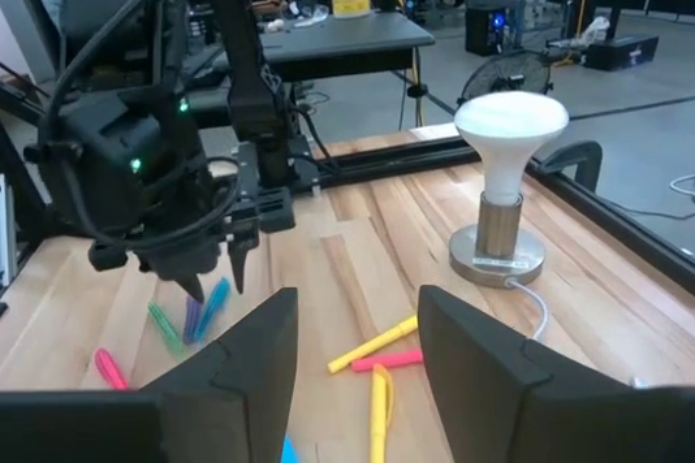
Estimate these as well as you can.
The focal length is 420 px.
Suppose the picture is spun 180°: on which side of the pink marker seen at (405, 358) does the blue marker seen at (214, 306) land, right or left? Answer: right
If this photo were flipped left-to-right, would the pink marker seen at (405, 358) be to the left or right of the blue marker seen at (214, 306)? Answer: left
